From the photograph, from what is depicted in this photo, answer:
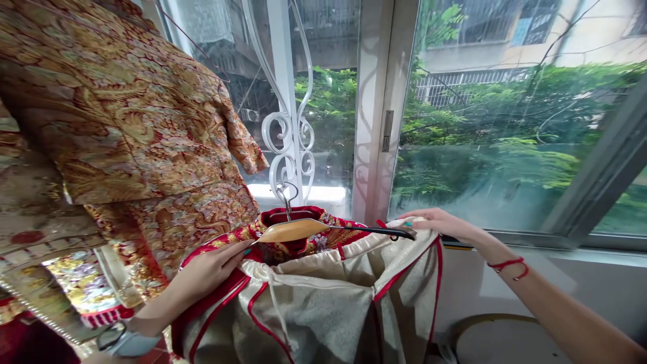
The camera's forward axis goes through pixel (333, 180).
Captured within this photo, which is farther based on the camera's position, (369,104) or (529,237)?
(529,237)

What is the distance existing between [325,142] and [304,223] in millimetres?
4282

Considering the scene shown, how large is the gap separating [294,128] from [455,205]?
757 millimetres

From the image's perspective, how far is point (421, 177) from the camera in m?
2.388

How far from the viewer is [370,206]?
712 mm

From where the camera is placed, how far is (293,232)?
11.24 inches

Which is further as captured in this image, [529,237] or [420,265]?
[529,237]

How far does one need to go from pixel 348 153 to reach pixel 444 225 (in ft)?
1.518

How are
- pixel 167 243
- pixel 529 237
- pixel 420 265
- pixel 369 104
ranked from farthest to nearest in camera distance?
1. pixel 529 237
2. pixel 369 104
3. pixel 167 243
4. pixel 420 265

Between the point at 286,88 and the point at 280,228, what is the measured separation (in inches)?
13.45

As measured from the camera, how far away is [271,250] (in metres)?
0.334

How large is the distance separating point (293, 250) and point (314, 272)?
69 mm

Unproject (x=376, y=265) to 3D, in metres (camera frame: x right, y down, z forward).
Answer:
(0.103, 0.269, 0.384)

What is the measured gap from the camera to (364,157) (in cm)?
62.4

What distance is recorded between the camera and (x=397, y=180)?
2395 millimetres

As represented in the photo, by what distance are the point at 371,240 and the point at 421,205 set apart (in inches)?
18.95

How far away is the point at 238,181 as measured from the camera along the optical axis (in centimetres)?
58.6

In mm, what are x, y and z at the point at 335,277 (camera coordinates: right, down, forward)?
(6, 266, 335)

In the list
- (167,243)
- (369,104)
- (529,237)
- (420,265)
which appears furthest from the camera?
(529,237)

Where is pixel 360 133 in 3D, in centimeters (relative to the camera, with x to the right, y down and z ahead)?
(10.4, -22.9, 59.2)

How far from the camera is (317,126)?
133.76 inches

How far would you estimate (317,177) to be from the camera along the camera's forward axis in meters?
0.724
